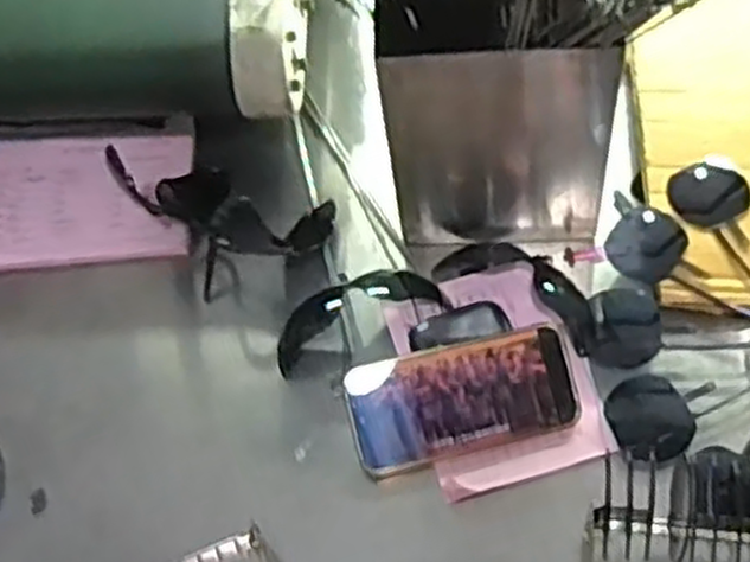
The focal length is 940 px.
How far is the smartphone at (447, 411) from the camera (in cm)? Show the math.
Edges: (351, 427), (570, 369)
True size across the view ≈ 16.0 cm
Apparent size = sqrt((570 - 351)^2 + (427 - 369)^2) = 227 px
Distance = focal length * true size / apparent size = 940 * 16.0 / 227 = 66.3 cm
